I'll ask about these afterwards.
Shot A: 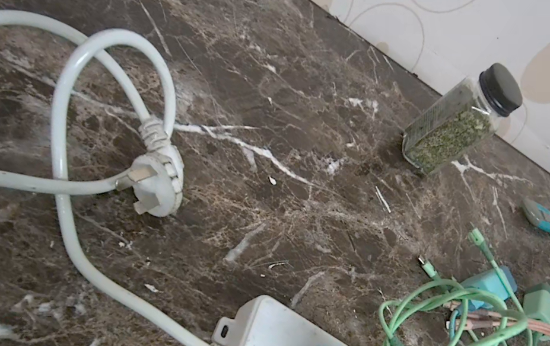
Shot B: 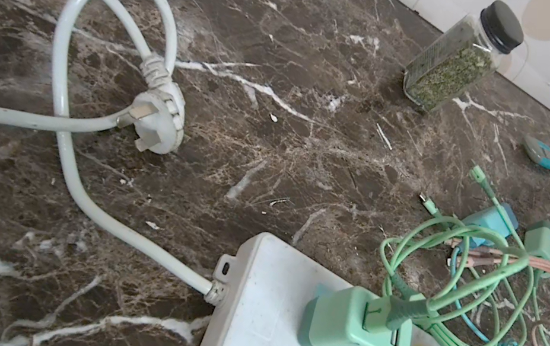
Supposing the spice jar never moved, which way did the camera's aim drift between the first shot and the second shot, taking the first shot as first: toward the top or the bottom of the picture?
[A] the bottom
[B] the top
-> A
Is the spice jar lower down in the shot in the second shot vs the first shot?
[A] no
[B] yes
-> A
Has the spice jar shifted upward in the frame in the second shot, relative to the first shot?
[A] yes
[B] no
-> A
